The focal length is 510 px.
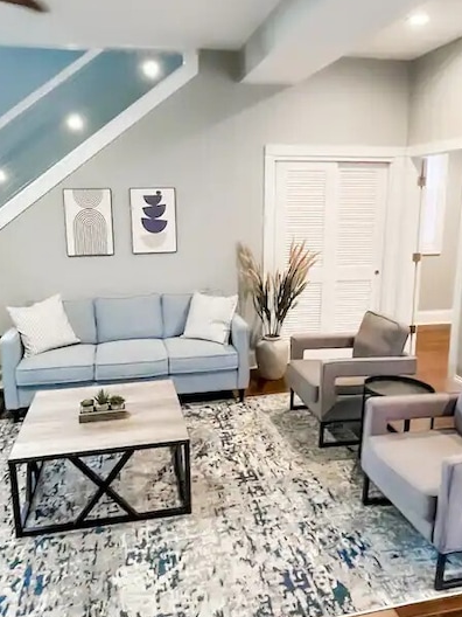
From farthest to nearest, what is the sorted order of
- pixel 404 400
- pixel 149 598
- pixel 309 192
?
1. pixel 309 192
2. pixel 404 400
3. pixel 149 598

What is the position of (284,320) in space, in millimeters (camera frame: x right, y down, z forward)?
(545, 121, 5294)

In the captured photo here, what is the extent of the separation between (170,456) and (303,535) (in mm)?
1154

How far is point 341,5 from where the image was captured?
2789mm

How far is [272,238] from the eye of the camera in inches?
206

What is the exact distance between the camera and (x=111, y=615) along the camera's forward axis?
2.21 metres

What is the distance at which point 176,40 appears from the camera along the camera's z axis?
4.35 meters

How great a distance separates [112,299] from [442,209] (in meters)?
4.73

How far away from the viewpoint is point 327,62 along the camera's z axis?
410 cm

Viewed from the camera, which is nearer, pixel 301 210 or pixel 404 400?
pixel 404 400

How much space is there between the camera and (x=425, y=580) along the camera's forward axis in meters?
2.43

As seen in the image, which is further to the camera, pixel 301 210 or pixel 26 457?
pixel 301 210

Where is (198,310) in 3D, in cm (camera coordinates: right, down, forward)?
(-29, 1, 466)

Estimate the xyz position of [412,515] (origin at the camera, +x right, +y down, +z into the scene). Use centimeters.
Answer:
(85, 97, 245)

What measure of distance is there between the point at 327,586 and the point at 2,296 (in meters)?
3.75

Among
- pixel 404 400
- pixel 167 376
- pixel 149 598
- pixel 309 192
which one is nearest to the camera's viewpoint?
pixel 149 598

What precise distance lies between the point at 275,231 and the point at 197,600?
143 inches

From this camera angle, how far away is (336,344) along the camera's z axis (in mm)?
4206

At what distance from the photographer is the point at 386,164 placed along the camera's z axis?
212 inches

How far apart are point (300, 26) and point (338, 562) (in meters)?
3.06

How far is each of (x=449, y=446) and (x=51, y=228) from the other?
12.4 feet

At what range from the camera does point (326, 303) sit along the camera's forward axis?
551 centimetres
